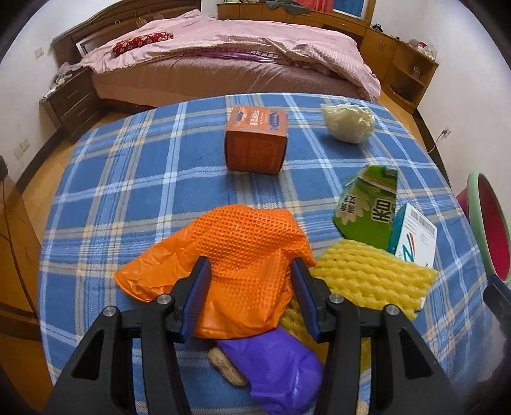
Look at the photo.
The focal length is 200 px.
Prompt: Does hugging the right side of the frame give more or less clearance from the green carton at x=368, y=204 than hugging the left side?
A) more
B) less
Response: B)

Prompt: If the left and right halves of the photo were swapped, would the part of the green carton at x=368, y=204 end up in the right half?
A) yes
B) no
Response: B)

